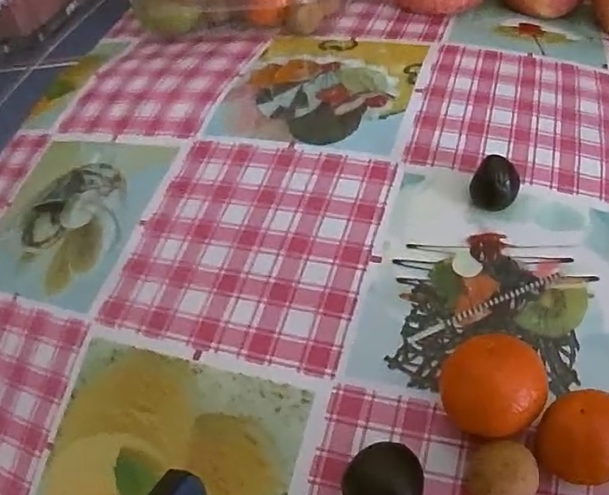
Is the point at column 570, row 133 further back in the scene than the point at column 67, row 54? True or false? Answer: false
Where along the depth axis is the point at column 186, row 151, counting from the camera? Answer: about 30.8 cm
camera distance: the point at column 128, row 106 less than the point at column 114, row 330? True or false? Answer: false
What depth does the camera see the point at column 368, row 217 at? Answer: about 25.9 cm
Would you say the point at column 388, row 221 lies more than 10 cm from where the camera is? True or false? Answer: true
